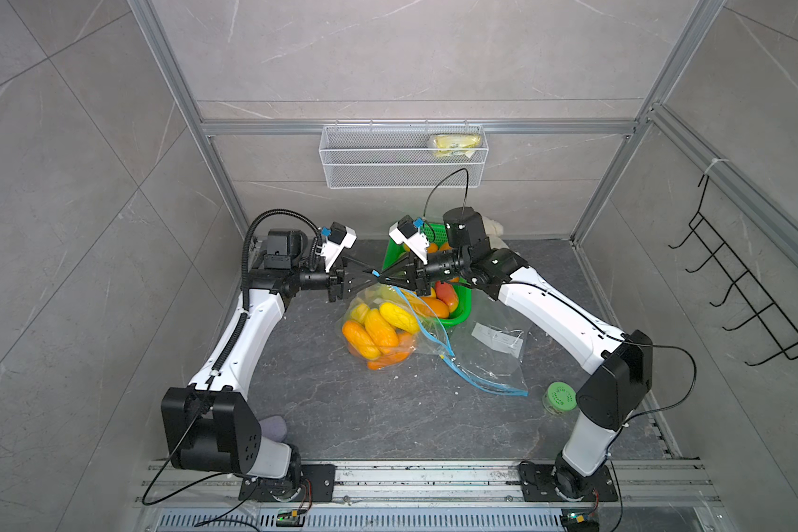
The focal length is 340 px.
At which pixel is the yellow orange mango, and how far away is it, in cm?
(357, 335), 83.5 cm
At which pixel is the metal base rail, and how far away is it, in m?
(188, 496), 0.751 m
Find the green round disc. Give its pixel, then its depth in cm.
(565, 395), 83.2 cm
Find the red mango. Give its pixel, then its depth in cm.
(445, 293), 102.2 cm
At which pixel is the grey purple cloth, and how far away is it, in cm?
(275, 427), 80.4 cm
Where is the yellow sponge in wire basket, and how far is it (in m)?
(444, 144), 0.869 m
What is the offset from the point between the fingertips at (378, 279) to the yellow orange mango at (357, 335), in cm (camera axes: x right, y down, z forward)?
-5.9, 14.2, 13.8
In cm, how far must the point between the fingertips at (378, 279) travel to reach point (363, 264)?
5.6
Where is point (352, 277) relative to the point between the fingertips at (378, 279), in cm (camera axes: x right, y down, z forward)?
-4.9, -0.6, -3.4
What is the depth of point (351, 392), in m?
0.89
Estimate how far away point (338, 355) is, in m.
0.95
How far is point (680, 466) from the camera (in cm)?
78.7
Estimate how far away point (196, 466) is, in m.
0.44
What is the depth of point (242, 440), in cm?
42.9
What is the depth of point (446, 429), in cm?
82.9
